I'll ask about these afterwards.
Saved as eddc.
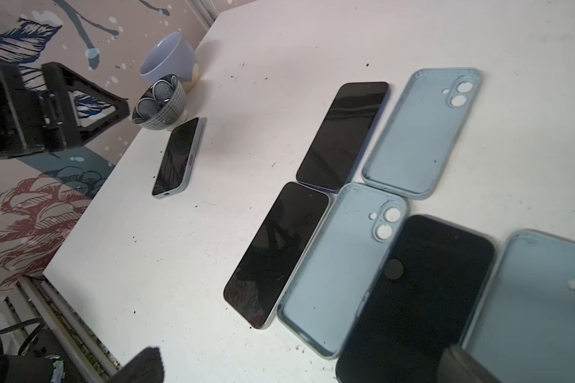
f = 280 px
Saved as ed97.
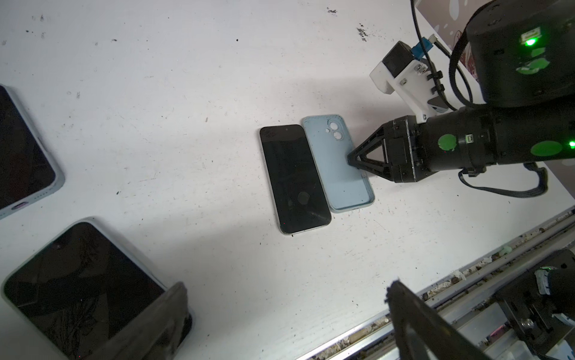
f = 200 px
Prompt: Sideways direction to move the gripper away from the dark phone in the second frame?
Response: Right

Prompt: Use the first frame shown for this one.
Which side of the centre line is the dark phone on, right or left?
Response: Right

